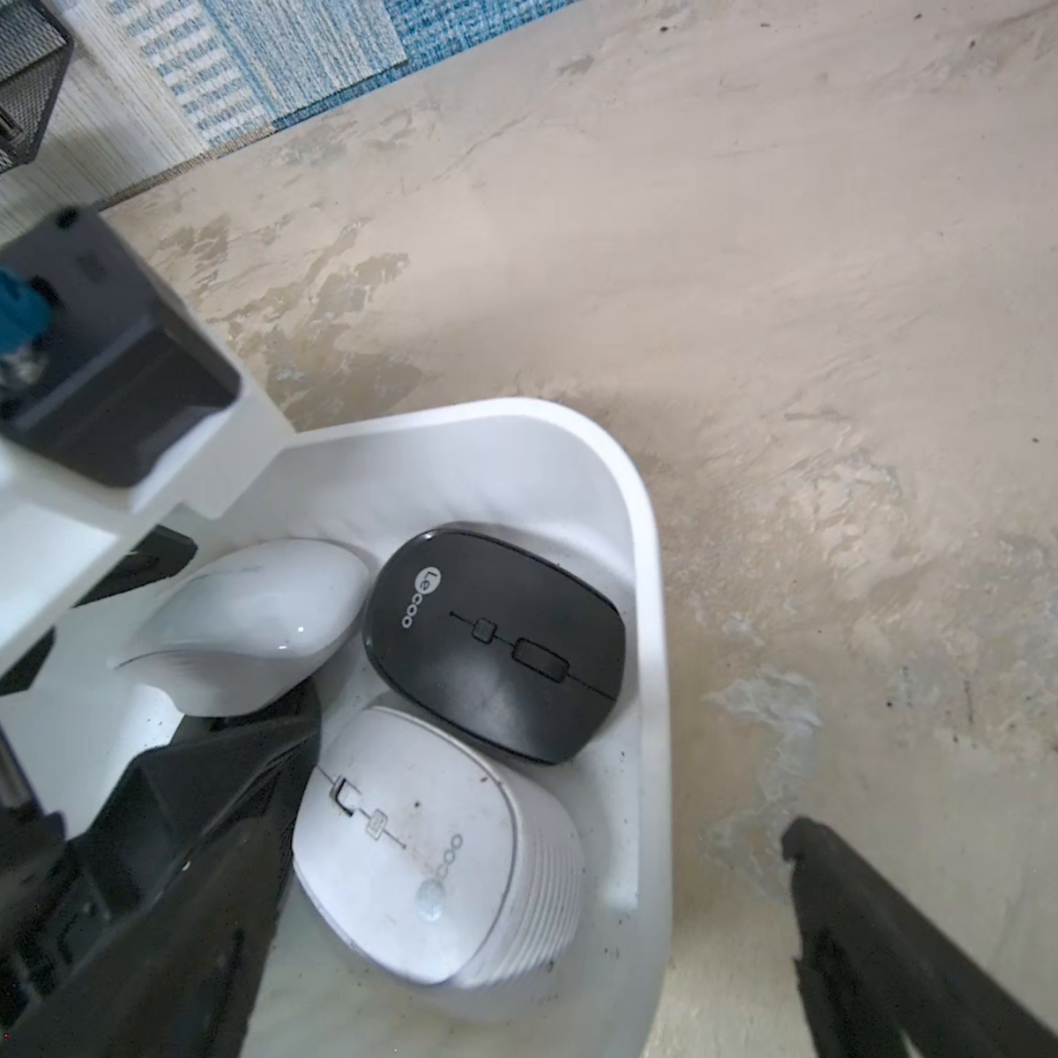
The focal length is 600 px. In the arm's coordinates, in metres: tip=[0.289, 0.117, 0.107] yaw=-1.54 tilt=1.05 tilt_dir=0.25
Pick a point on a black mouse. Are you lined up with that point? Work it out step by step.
Black mouse: pixel (495, 637)
Going straight down, the gripper lands at: (646, 885)
Error right in the image ≈ -0.036 m
Error up in the image ≈ 0.063 m
Image right, in the arm's axes = (cos(yaw), sin(yaw)) = (cos(-1.54), sin(-1.54)) = (0.031, -1.000)
Image up, in the arm's axes = (-sin(yaw), cos(yaw)) = (1.000, 0.031)
Move = error right · image right + error up · image up = -0.036 · (0.031, -1.000) + 0.063 · (1.000, 0.031) = (0.062, 0.038) m
Target = tip + move = (0.289, 0.117) + (0.062, 0.038) = (0.351, 0.155) m
Length of the move = √(0.062² + 0.038²) = 0.073 m
Lined up (within 0.02 m)? 0.073 ≥ 0.02, so no
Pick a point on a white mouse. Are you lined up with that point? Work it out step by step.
White mouse: pixel (260, 614)
Going straight down, the gripper lands at: (646, 885)
Error right in the image ≈ -0.133 m
Error up in the image ≈ 0.082 m
Image right, in the arm's axes = (cos(yaw), sin(yaw)) = (cos(-1.54), sin(-1.54)) = (0.031, -1.000)
Image up, in the arm's axes = (-sin(yaw), cos(yaw)) = (1.000, 0.031)
Move = error right · image right + error up · image up = -0.133 · (0.031, -1.000) + 0.082 · (1.000, 0.031) = (0.078, 0.136) m
Target = tip + move = (0.289, 0.117) + (0.078, 0.136) = (0.367, 0.253) m
Length of the move = √(0.078² + 0.136²) = 0.157 m
Lined up (within 0.02 m)? 0.157 ≥ 0.02, so no
